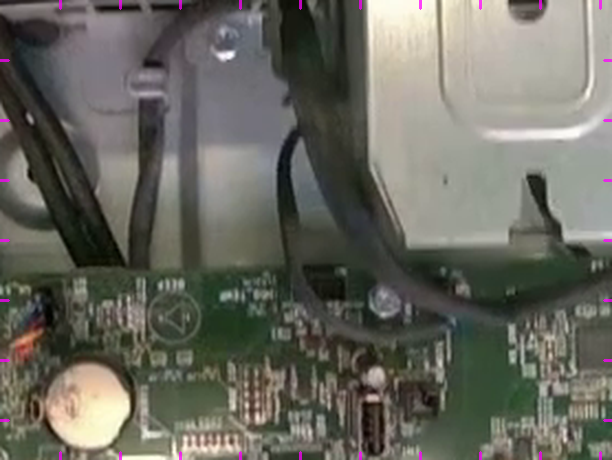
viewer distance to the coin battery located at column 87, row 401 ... 8 inches
